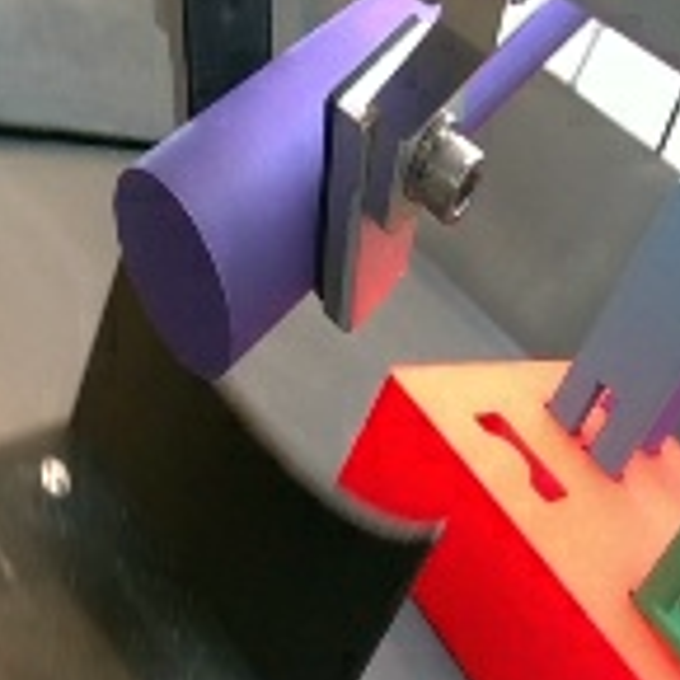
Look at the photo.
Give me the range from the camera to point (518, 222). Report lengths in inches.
About 23.8 inches.
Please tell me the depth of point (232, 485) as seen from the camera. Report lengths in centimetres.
About 21.8 centimetres.
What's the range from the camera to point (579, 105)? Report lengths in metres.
About 0.591 metres.
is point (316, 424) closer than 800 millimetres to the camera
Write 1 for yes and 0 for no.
1
